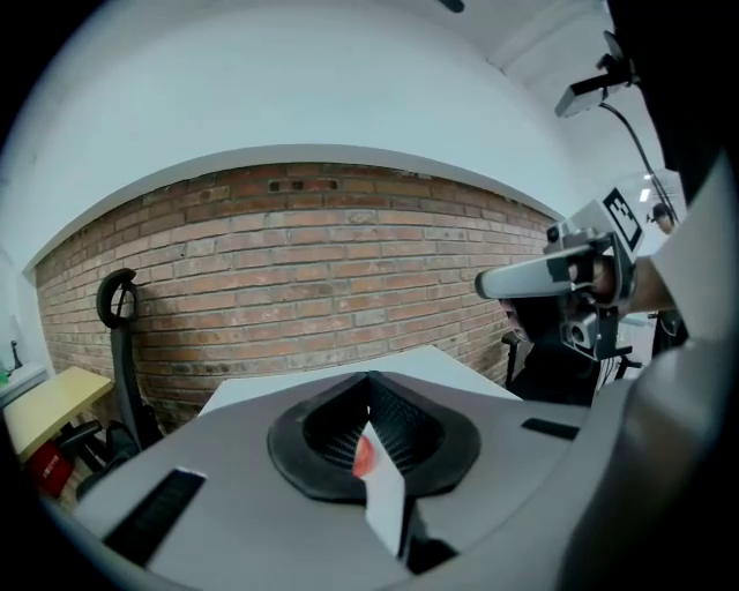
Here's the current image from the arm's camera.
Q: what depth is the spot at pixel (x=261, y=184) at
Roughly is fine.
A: Its depth is about 45 centimetres.
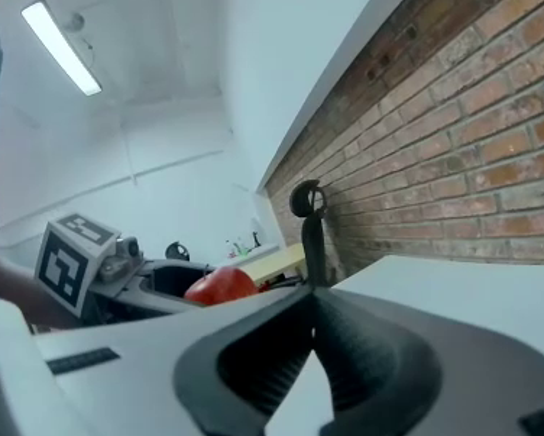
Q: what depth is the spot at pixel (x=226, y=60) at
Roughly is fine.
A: Its depth is about 191 centimetres.
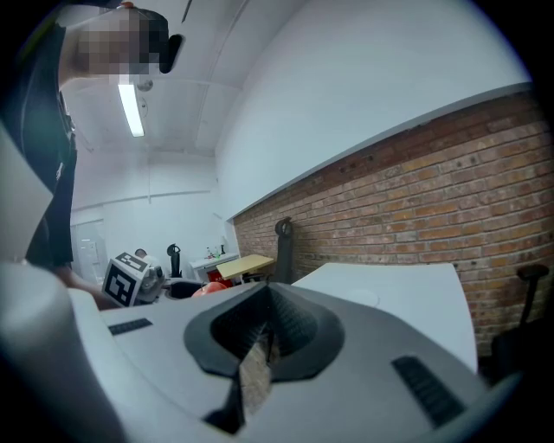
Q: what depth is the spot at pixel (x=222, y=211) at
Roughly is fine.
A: Its depth is about 258 centimetres.
